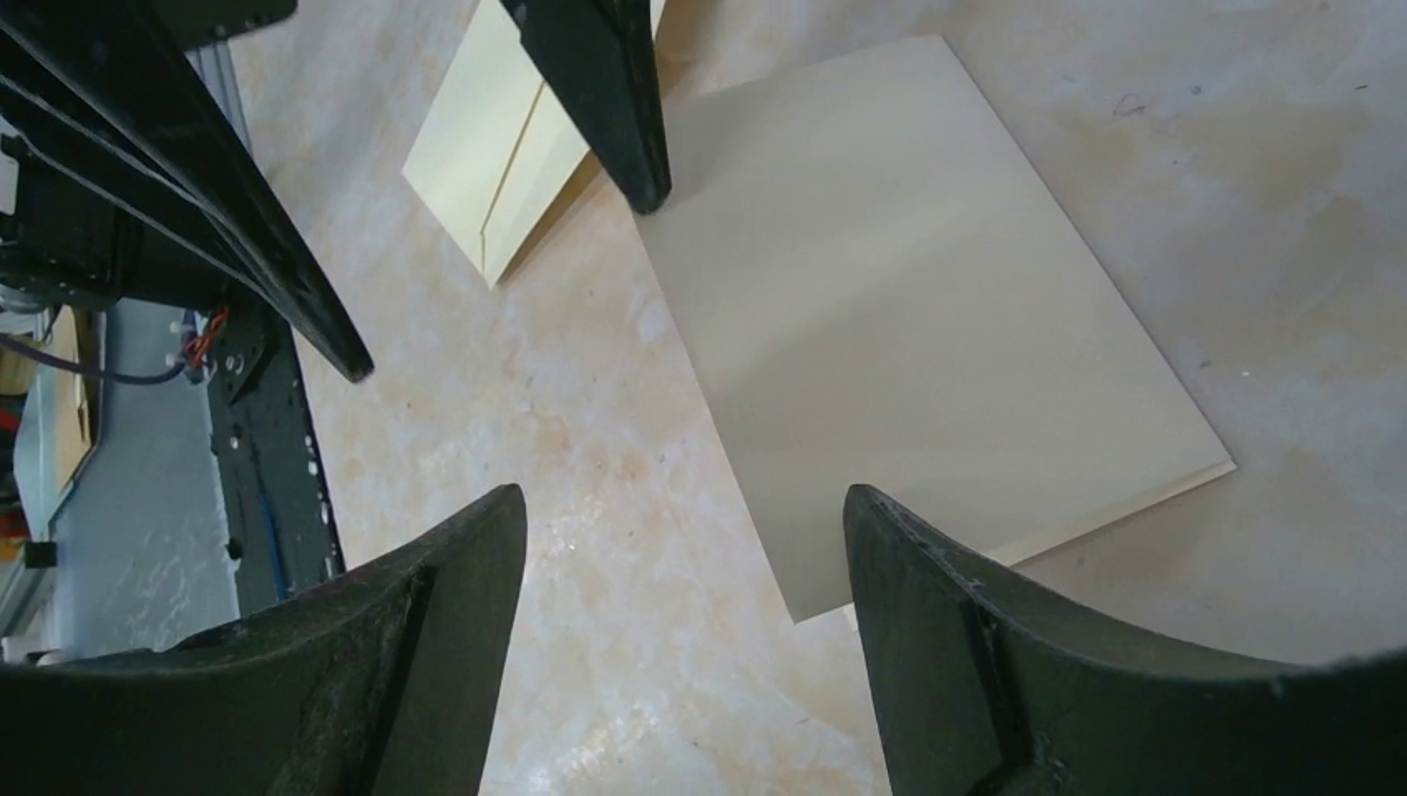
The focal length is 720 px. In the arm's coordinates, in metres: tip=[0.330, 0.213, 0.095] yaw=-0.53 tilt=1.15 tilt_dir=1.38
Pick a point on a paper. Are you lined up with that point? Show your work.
Paper: pixel (925, 357)
Spot straight below the gripper: (738, 504)
Gap right in the picture: about 0.036 m
Gap up in the picture: about 0.035 m
Picture right, in the arm's axes = (cos(yaw), sin(yaw)) = (cos(-0.53), sin(-0.53)) = (0.863, -0.506)
Picture up, in the arm's axes = (-sin(yaw), cos(yaw)) = (0.506, 0.863)
Move = gap right * picture right + gap up * picture up = 0.036 * (0.863, -0.506) + 0.035 * (0.506, 0.863) = (0.049, 0.012) m
Goal = tip + move = (0.330, 0.213) + (0.049, 0.012) = (0.379, 0.225) m
Distance to move = sqrt(0.049^2 + 0.012^2) = 0.050 m
Lined up (within 0.02 m)? 0.050 >= 0.02, so no
